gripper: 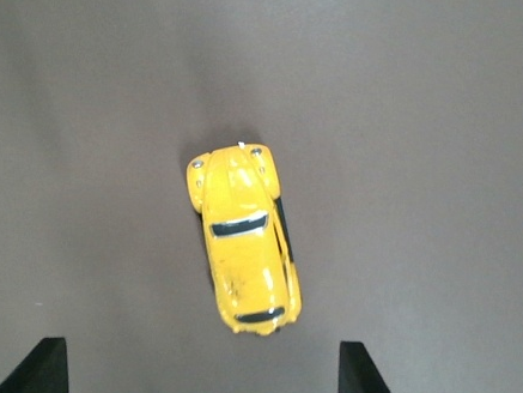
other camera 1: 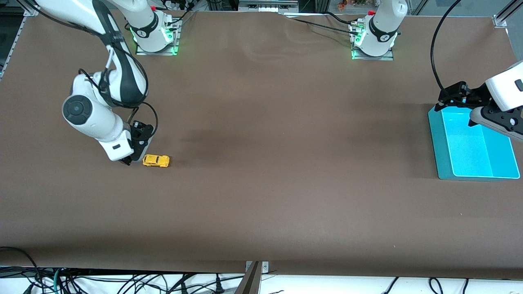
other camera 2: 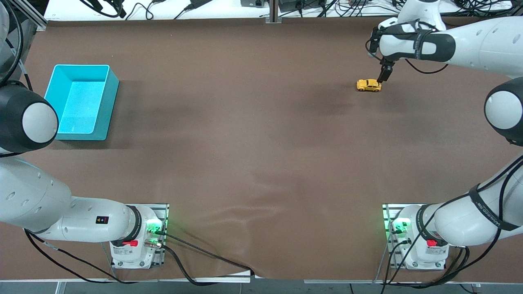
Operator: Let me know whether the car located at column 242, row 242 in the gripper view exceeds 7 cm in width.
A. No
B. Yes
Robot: A.
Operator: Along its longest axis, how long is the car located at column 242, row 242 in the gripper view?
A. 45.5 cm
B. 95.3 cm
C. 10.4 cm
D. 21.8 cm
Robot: C.
